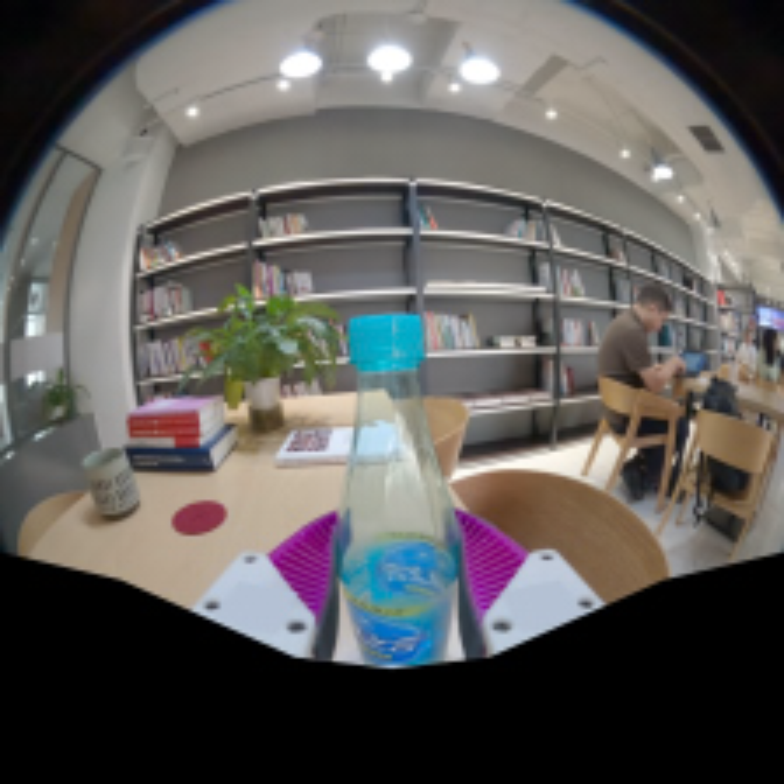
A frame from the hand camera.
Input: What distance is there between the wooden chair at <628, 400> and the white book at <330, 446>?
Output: about 1.384 m
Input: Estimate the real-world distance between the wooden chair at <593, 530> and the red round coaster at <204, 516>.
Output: about 0.558 m
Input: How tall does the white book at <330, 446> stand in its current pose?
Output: about 0.020 m
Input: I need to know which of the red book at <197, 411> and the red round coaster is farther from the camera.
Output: the red book
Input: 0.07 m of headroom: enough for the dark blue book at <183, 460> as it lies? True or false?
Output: true
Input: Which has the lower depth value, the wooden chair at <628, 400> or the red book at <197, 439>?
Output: the red book
